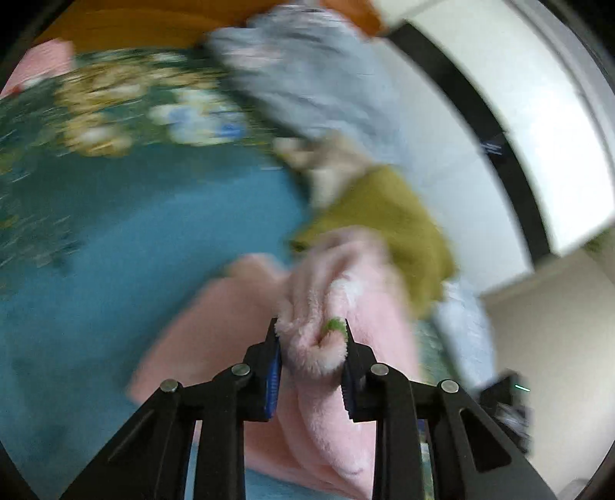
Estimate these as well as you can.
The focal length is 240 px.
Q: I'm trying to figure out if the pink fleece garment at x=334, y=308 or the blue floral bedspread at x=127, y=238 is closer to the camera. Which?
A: Going with the pink fleece garment.
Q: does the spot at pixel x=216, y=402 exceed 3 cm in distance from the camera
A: yes
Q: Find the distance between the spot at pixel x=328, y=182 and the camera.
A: The depth is 38.6 cm.
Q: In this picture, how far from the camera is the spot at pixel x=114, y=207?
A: It's 19.0 cm away.
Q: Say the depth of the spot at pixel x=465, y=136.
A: About 101.1 cm from the camera.
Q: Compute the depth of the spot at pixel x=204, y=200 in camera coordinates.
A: The depth is 27.5 cm.
